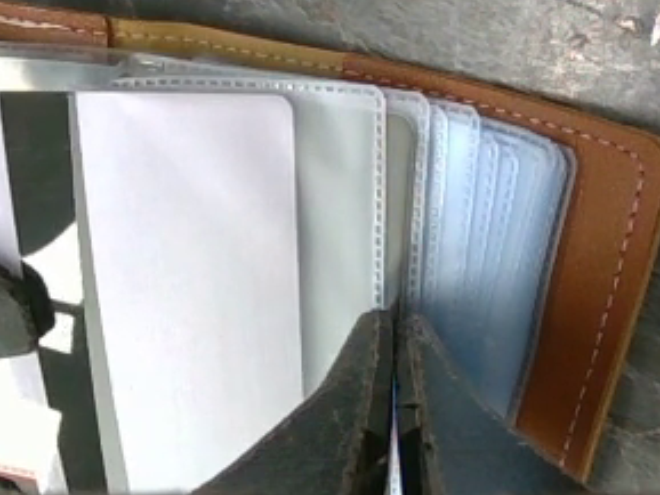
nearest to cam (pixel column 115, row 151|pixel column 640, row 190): pixel column 640, row 190
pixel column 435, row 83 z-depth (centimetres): 14.1
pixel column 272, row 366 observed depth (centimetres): 15.6
